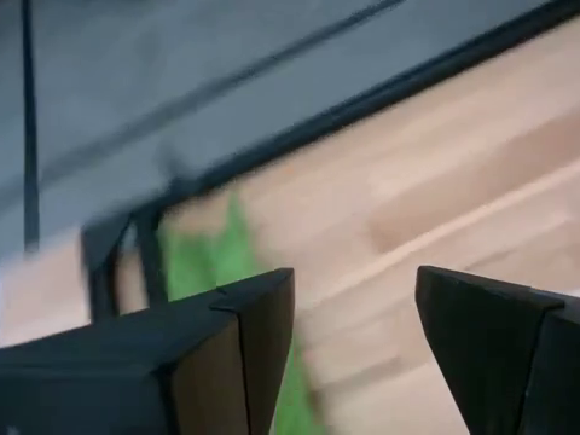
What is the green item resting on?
The green item appears to be lying on the light wooden surface.

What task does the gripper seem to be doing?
Possibly reaching toward a green item

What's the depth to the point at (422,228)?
about 33.7 cm

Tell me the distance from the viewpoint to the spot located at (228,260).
about 35.6 cm

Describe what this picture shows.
A blurry view past two dark gripper fingers shows a light wooden surface with a green item on it, and a grey area with a black edge beyond.

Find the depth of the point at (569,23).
about 39.1 cm

